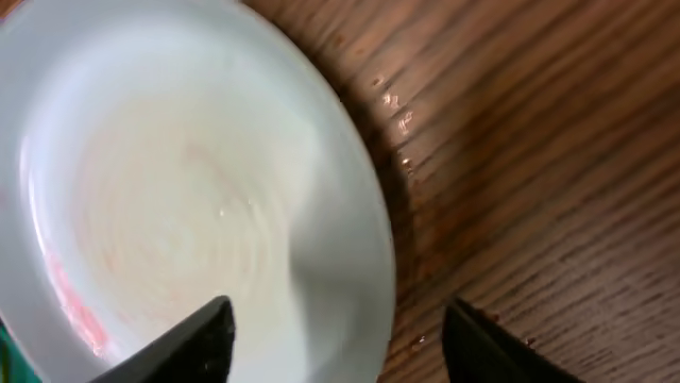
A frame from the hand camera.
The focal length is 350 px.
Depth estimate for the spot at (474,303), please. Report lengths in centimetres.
11.1
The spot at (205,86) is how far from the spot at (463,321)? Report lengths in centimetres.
10.6
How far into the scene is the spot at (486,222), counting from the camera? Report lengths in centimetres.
10.4
